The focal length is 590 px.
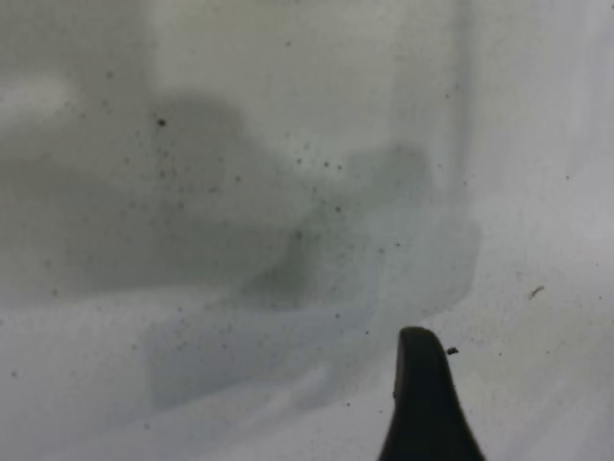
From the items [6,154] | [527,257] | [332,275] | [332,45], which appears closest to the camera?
[6,154]

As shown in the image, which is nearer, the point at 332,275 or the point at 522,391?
the point at 332,275

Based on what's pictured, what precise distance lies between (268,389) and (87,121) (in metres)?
0.079

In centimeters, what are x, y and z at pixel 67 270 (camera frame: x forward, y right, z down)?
(10.8, -4.5, 0.6)

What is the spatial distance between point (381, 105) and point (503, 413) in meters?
0.134

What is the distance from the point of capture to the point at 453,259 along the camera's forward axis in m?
0.162

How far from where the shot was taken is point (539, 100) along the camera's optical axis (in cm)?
15.3

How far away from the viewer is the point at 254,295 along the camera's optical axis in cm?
13.2

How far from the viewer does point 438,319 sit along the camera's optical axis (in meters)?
0.169

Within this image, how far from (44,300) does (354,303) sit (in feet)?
0.237

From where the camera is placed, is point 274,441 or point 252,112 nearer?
point 252,112

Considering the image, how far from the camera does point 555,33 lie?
14.6 cm

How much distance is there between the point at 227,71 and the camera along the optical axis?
10.8 cm

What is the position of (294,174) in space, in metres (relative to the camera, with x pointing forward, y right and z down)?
(0.124, -0.004, -0.013)

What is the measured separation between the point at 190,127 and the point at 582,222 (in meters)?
0.133

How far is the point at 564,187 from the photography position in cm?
17.4

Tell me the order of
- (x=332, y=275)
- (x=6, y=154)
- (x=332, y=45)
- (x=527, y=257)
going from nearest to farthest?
(x=6, y=154), (x=332, y=45), (x=332, y=275), (x=527, y=257)

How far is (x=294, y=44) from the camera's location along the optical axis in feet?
0.369

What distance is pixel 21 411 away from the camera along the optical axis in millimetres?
115

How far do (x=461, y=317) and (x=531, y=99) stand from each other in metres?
0.064

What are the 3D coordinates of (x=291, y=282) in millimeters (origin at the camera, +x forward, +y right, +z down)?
(136, -5, 11)

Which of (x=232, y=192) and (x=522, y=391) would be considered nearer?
(x=232, y=192)

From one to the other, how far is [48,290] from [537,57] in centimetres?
12.3
